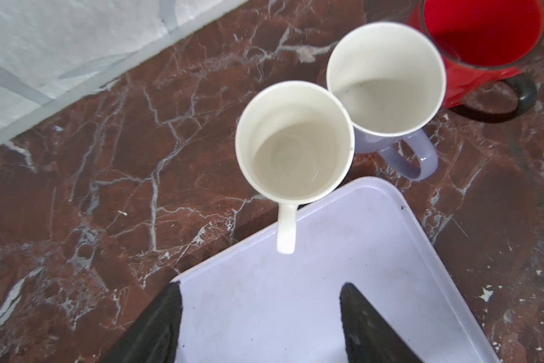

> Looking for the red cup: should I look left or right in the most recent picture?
Right
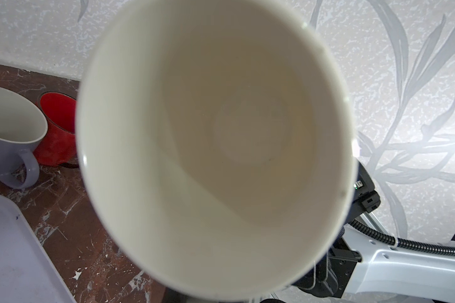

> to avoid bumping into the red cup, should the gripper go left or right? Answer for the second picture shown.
Right
